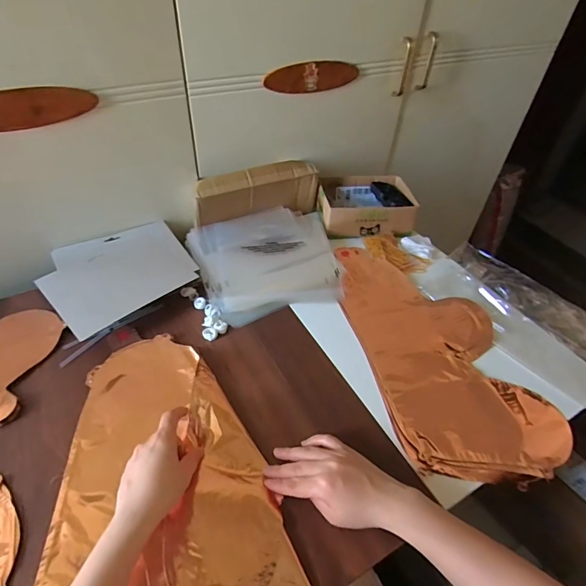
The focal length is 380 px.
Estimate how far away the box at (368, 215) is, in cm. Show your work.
Endpoints: (316, 207), (419, 205)
Physical size ~ 21.4 cm
Apparent size = sqrt((419 - 316)**2 + (207 - 205)**2) = 103 px
Depth = focal length * physical size / apparent size = 380 * 21.4 / 103 = 79.0 cm
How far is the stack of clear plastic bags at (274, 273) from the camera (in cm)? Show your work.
Endpoints: (202, 281), (330, 247)
Physical size ~ 23.9 cm
Apparent size = sqrt((330 - 202)**2 + (281 - 247)**2) = 132 px
Depth = focal length * physical size / apparent size = 380 * 23.9 / 132 = 68.8 cm
